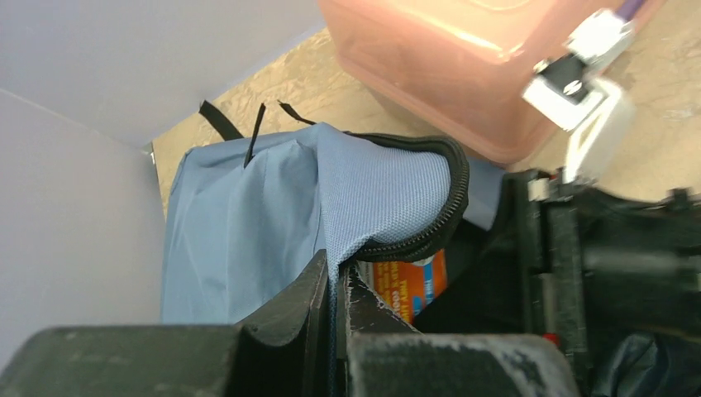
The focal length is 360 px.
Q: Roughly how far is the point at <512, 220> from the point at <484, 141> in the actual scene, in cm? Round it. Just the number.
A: 13
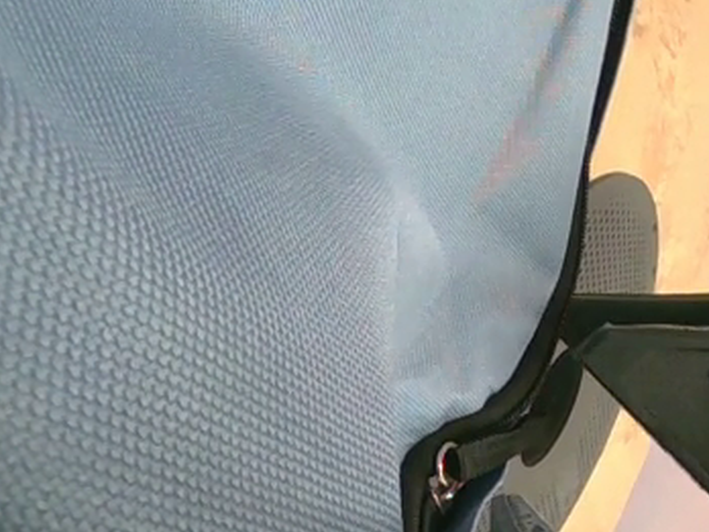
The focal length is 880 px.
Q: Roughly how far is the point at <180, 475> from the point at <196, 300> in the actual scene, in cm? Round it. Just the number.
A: 2
